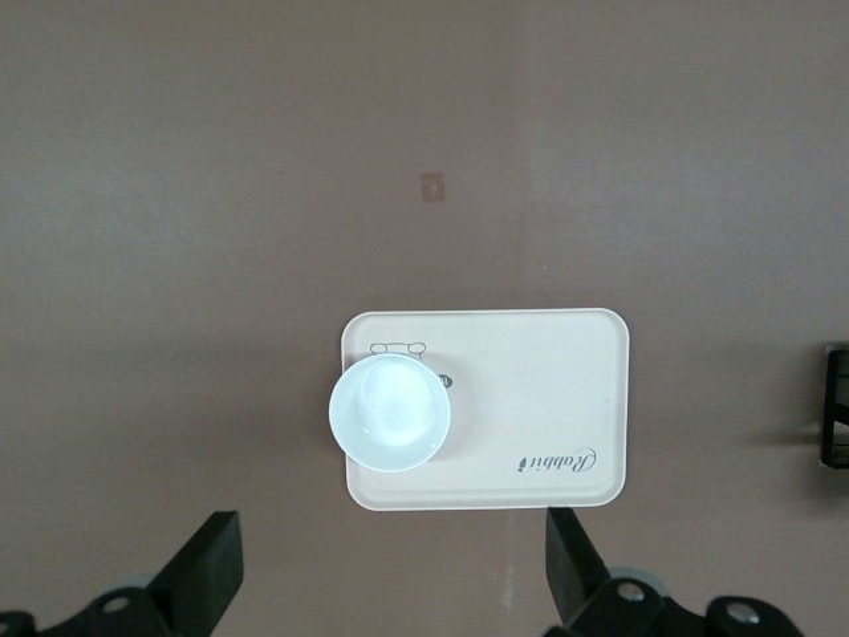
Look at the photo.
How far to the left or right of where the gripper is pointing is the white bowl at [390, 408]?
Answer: left 3.1cm
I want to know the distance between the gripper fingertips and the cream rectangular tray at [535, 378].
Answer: 41.2cm
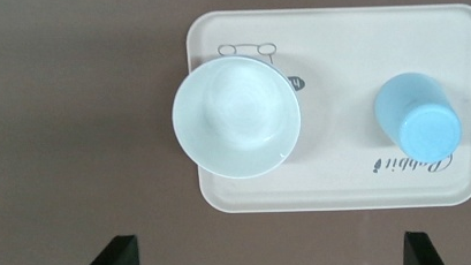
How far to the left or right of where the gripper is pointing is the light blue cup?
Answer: right 10.8cm
